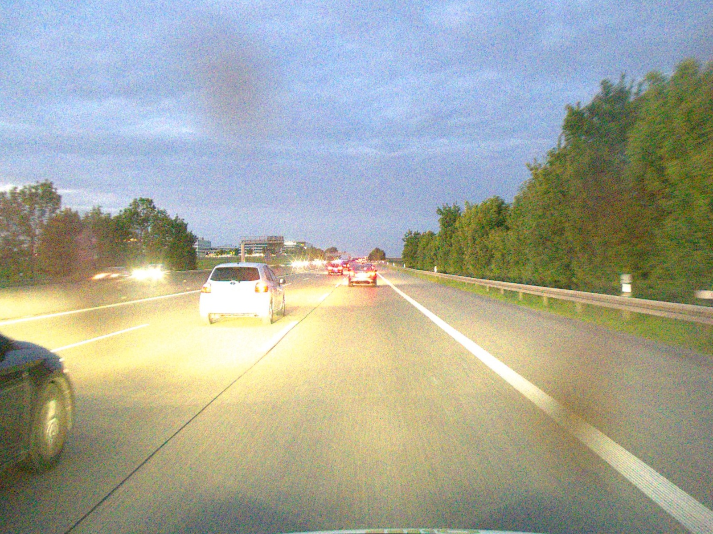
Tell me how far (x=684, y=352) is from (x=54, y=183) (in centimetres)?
7216

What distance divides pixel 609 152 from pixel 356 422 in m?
27.0

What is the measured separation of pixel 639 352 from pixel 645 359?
3.24 ft

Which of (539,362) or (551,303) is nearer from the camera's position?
(539,362)

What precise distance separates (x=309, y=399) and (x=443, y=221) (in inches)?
2790

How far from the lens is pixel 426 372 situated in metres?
10.3

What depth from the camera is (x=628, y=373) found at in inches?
400

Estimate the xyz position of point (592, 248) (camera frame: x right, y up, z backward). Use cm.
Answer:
(993, 73, -2994)

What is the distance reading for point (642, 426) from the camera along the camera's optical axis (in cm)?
684

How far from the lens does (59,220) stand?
79222mm

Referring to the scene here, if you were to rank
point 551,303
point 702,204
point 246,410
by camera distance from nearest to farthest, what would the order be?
point 246,410, point 702,204, point 551,303

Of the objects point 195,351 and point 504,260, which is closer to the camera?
point 195,351

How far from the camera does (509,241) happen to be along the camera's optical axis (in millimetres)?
47193

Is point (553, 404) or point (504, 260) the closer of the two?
point (553, 404)

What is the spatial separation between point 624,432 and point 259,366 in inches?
232

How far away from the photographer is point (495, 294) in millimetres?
33966

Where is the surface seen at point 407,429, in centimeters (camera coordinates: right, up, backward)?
(47, -145, -672)

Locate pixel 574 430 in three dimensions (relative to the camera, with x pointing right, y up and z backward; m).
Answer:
(2.03, -1.46, -6.65)

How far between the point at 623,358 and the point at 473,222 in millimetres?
44841

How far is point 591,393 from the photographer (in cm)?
863

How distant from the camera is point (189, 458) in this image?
229 inches

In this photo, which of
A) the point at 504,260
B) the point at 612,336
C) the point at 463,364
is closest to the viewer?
the point at 463,364

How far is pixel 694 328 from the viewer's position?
45.6 feet
